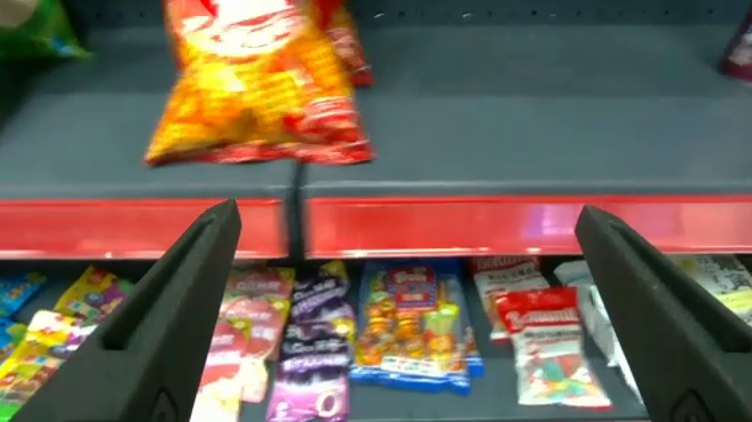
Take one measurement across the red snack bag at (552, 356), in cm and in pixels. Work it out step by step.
True size ≈ 15.5 cm
Edge pixels: (537, 290), (564, 403)
Size in the image = √((564 - 537)² + (403 - 290)²) = 116 px
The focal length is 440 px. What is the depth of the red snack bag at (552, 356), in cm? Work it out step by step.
Distance from the camera = focal length × true size / size in the image = 440 × 15.5 / 116 = 58.8 cm
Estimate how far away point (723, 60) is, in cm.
39.1
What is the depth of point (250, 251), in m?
0.28
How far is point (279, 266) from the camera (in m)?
0.71
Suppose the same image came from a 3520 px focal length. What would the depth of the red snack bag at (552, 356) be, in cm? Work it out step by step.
Distance from the camera = focal length × true size / size in the image = 3520 × 15.5 / 116 = 470.3 cm
